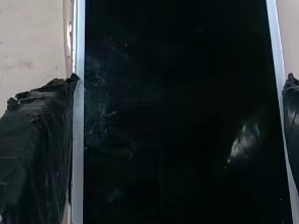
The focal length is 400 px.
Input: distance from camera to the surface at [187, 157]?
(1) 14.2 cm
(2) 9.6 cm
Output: 2
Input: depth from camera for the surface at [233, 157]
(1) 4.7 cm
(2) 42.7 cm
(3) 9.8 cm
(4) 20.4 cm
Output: 3
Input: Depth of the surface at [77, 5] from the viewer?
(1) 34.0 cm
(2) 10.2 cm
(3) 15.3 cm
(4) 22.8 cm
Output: 2
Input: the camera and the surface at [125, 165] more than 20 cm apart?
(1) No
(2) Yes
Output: 1
